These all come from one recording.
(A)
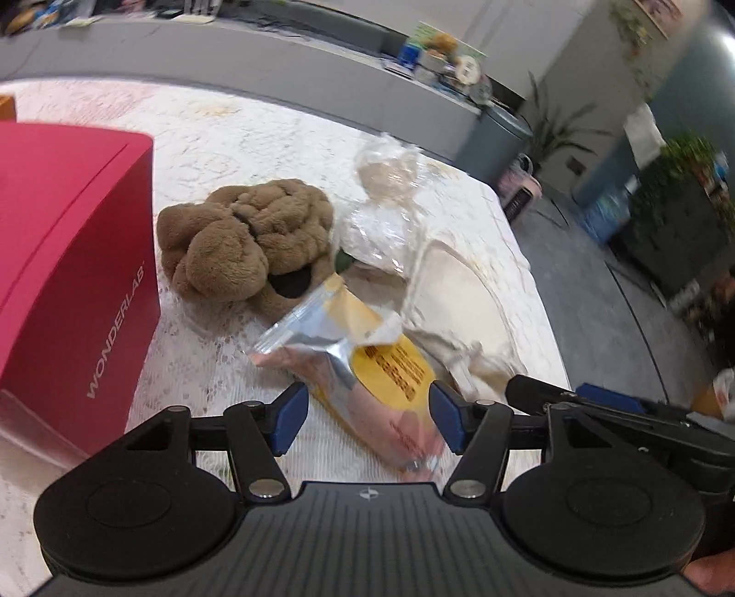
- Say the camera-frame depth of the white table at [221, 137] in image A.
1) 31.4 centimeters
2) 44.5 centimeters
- 1) 31.4 centimeters
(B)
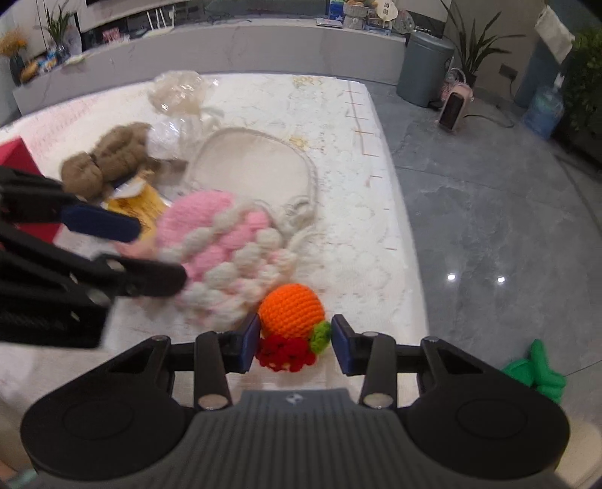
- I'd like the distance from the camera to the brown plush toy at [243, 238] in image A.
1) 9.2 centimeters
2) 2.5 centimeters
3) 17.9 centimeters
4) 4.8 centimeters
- 3) 17.9 centimeters
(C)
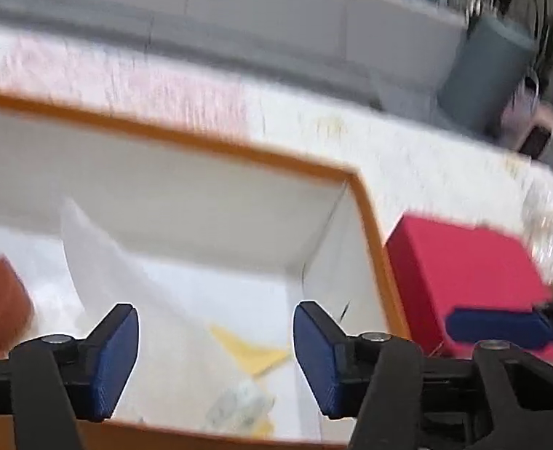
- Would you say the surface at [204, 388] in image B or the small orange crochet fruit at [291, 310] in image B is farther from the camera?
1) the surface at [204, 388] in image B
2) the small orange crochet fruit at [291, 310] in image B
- 2) the small orange crochet fruit at [291, 310] in image B
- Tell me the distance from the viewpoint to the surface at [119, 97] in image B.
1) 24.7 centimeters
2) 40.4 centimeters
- 2) 40.4 centimeters
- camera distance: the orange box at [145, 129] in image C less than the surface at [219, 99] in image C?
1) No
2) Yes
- 2) Yes
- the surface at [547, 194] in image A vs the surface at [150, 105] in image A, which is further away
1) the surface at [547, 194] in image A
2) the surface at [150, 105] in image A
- 1) the surface at [547, 194] in image A
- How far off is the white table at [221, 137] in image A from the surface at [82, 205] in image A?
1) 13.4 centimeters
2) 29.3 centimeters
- 2) 29.3 centimeters
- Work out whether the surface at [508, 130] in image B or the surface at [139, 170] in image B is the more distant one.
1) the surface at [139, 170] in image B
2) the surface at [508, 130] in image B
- 2) the surface at [508, 130] in image B
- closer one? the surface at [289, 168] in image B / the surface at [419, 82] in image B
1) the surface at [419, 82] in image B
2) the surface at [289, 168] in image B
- 2) the surface at [289, 168] in image B
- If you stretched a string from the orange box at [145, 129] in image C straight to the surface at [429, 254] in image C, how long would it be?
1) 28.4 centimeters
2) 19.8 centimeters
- 2) 19.8 centimeters
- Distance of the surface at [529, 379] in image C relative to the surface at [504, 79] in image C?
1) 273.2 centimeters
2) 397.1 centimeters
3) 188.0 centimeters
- 3) 188.0 centimeters
